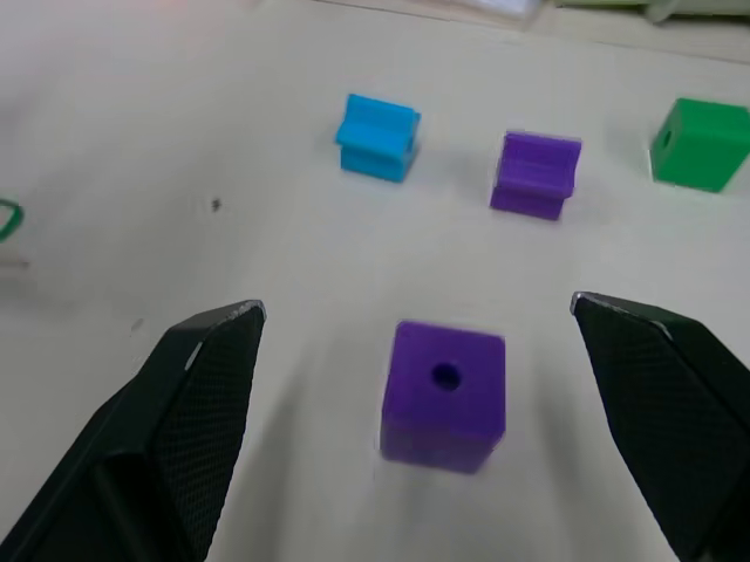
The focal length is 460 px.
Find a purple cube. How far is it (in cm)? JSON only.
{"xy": [444, 395], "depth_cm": 10.8}
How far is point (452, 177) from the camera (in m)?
0.21
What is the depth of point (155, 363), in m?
0.07
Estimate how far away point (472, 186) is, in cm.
20.6
